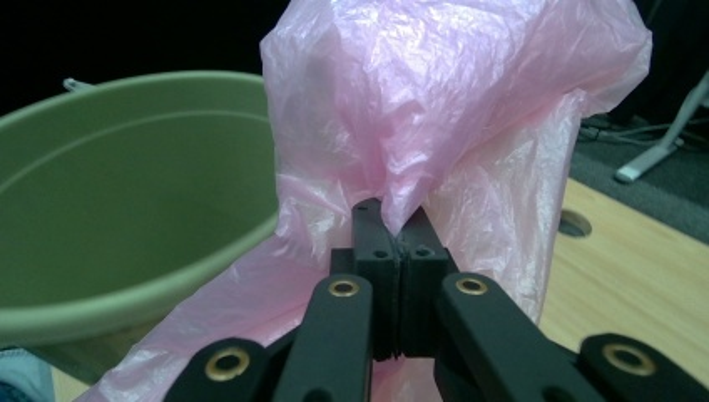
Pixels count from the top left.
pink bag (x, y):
(452,109)
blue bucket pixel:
not visible
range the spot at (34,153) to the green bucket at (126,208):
0.071 meters
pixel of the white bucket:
not found
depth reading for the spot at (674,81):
1.665 meters
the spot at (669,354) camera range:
0.311 meters
